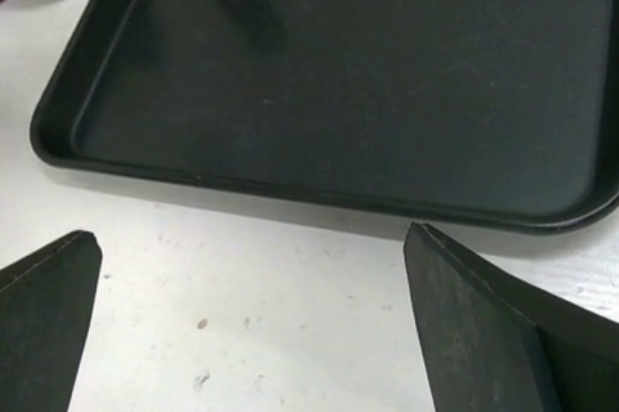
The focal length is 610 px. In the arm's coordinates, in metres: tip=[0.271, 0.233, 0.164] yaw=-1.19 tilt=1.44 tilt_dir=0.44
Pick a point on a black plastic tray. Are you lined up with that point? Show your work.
Black plastic tray: at (415, 43)
Spot straight below the gripper: (387, 367)
Offset right in the picture ≈ 0.036 m
Offset up in the picture ≈ 0.169 m
Picture right, in the arm's axes = (cos(yaw), sin(yaw)) = (cos(-1.19), sin(-1.19)) = (0.372, -0.928)
Picture up, in the arm's axes = (-sin(yaw), cos(yaw)) = (0.928, 0.372)
Move = offset right * picture right + offset up * picture up = 0.036 * (0.372, -0.928) + 0.169 * (0.928, 0.372) = (0.170, 0.029) m
Target = tip + move = (0.271, 0.233) + (0.170, 0.029) = (0.441, 0.262) m
Length of the move = sqrt(0.170^2 + 0.029^2) = 0.172 m
Lined up (within 0.02 m)? 0.172 >= 0.02, so no
